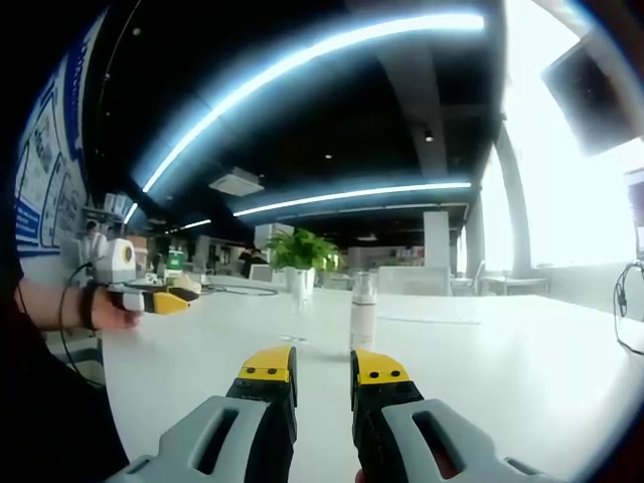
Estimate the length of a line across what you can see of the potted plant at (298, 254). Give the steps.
Real size ≈ 25.7 cm
Endpoints: (277, 234), (315, 271)
Size in the image = √((315 − 277)² + (271 − 234)²) = 53 px
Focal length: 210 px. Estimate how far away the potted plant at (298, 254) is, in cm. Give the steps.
Depth = focal length × real size / size in the image = 210 × 25.7 / 53 = 101.8 cm
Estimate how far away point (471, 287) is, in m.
2.224
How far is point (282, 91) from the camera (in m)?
1.961
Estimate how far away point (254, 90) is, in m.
1.569
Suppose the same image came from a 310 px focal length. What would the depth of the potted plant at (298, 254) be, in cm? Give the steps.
Depth = focal length × real size / size in the image = 310 × 25.7 / 53 = 150.3 cm
